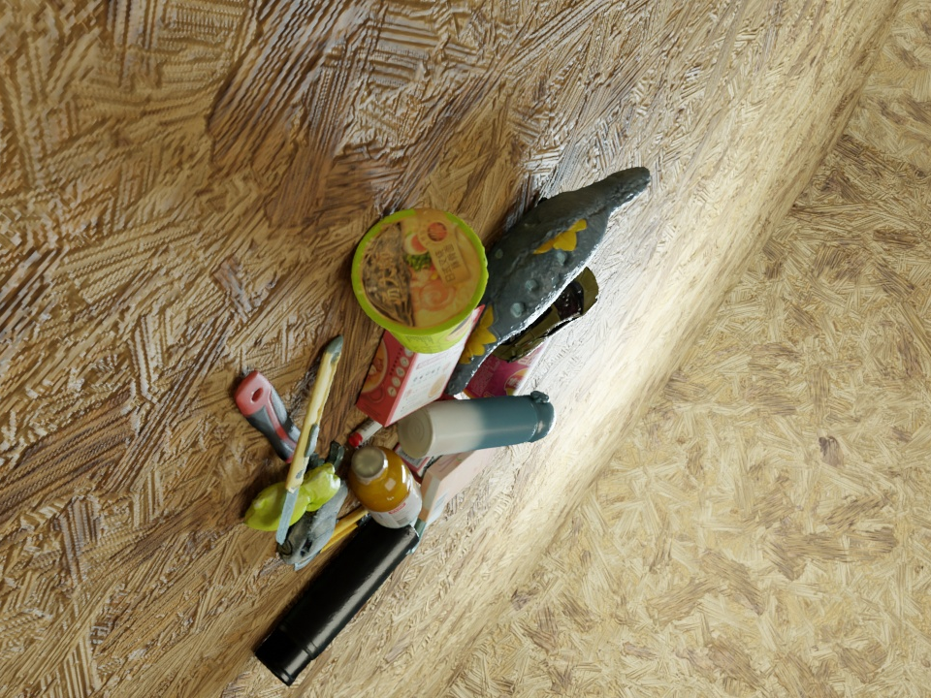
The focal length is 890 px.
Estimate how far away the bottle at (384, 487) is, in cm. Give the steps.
Edge pixels: (355, 451), (413, 524)
Real size across the line of sight ≈ 10.7 cm
Size in the image = √((413 - 355)² + (524 - 451)²) = 93 px
Distance = focal length · real size / size in the image = 890 · 10.7 / 93 = 102.4 cm
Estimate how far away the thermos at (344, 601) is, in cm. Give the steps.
Edge pixels: (409, 525), (275, 676)
Real size across the line of sight ≈ 25.7 cm
Size in the image = √((409 - 275)² + (676 - 525)²) = 202 px
Distance = focal length · real size / size in the image = 890 · 25.7 / 202 = 113.2 cm
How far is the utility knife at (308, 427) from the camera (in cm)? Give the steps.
Edge pixels: (337, 336), (276, 542)
Real size across the line of sight ≈ 19.5 cm
Size in the image = √((337 - 276)² + (542 - 336)²) = 215 px
Distance = focal length · real size / size in the image = 890 · 19.5 / 215 = 80.7 cm
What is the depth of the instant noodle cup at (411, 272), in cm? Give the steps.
Edge pixels: (420, 208), (420, 353)
Real size across the line of sight ≈ 12.8 cm
Size in the image = 353 - 208 = 145 px
Distance = focal length · real size / size in the image = 890 · 12.8 / 145 = 78.6 cm
